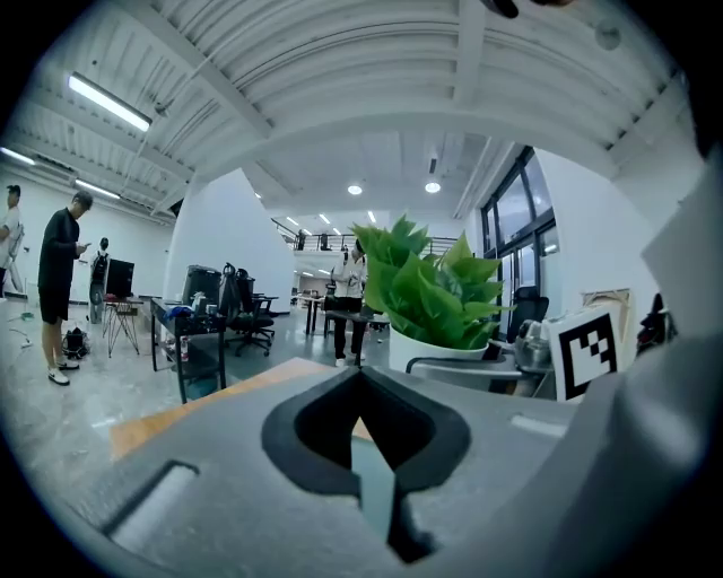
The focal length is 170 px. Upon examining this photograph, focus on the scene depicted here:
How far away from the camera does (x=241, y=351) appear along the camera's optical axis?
6.251 feet

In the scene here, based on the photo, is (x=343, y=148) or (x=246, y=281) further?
(x=343, y=148)

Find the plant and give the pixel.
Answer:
(435, 299)

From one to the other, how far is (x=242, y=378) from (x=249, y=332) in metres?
0.94

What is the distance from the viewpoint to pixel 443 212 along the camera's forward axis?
21.697 feet

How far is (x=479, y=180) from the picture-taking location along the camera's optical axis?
4044mm

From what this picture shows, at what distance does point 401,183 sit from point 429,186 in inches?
47.97

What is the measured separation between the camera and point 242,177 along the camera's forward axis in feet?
9.87

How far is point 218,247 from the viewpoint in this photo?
2640 millimetres

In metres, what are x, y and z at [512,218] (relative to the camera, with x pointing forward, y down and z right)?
(3.489, -1.794, 4.033)

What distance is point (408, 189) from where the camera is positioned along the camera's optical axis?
20.225 feet

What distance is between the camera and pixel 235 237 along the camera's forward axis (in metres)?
3.10

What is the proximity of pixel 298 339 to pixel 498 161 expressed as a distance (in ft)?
20.46

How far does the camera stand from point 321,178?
602.3cm

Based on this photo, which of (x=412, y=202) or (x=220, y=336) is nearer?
(x=220, y=336)

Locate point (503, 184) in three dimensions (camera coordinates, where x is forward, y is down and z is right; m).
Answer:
(3.595, -2.890, 4.057)

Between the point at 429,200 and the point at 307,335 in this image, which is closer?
the point at 307,335

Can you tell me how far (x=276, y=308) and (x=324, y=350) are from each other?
302.6 cm
